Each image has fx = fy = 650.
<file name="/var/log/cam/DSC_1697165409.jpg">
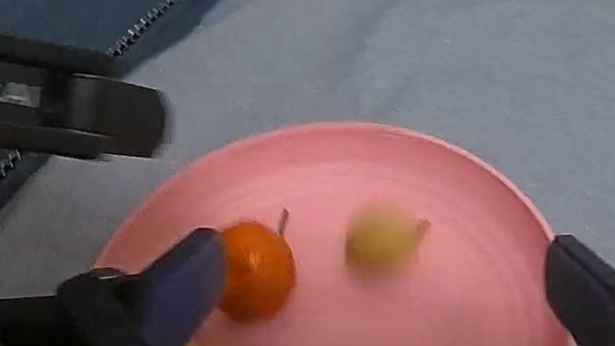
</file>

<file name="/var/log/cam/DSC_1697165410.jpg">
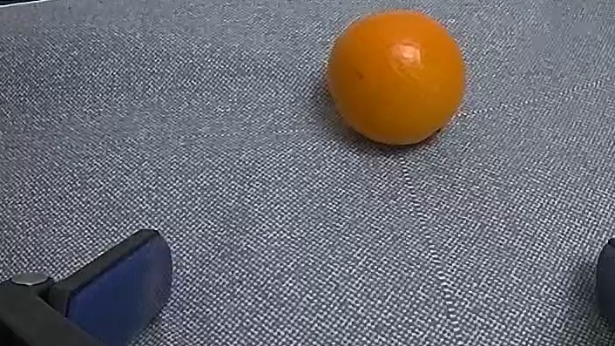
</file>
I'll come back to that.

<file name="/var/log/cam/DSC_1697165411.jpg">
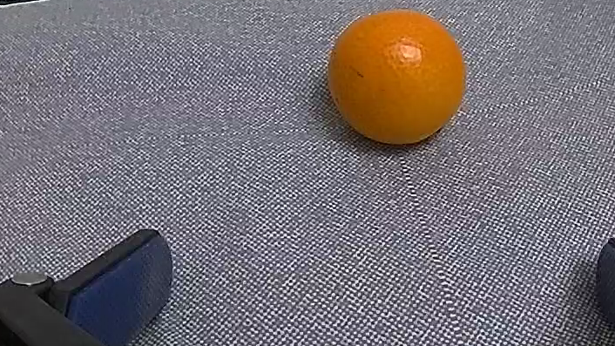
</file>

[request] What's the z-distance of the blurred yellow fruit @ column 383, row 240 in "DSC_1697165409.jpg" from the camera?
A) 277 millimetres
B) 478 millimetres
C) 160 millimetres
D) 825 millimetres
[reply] A
